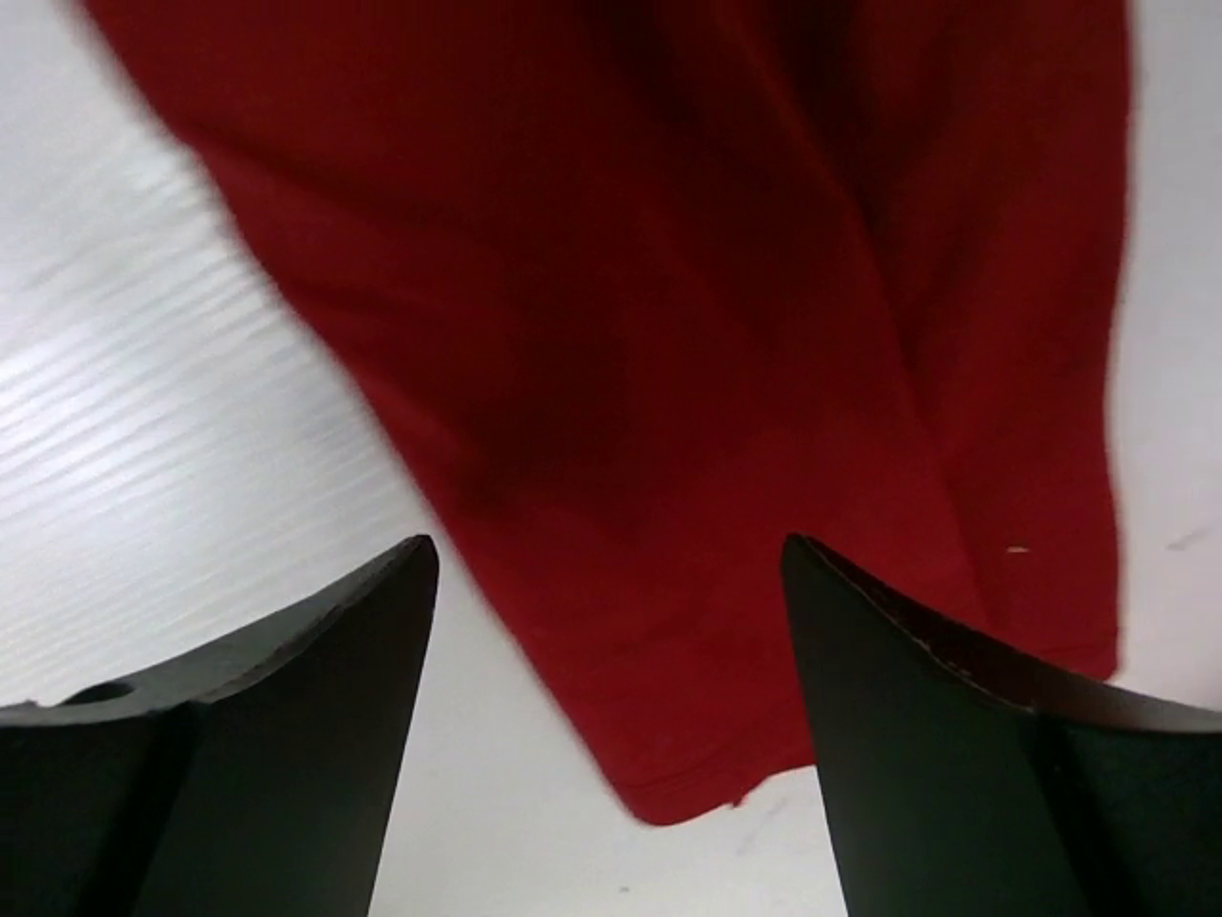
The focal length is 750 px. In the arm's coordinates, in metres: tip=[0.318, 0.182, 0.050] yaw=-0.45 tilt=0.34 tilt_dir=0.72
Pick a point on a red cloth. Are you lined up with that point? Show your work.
Red cloth: at (680, 281)
Where the gripper would land: (589, 472)
Error right in the picture ≈ 0.020 m
Error up in the picture ≈ 0.045 m
Picture right, in the arm's axes = (cos(yaw), sin(yaw)) = (cos(-0.45), sin(-0.45)) = (0.900, -0.435)
Picture up, in the arm's axes = (-sin(yaw), cos(yaw)) = (0.435, 0.900)
Move = error right * picture right + error up * picture up = 0.020 * (0.900, -0.435) + 0.045 * (0.435, 0.900) = (0.038, 0.032) m
New position = tip + move = (0.318, 0.182) + (0.038, 0.032) = (0.356, 0.214) m
Length of the move = sqrt(0.038^2 + 0.032^2) = 0.050 m
Lined up (within 0.02 m)? 0.050 >= 0.02, so no
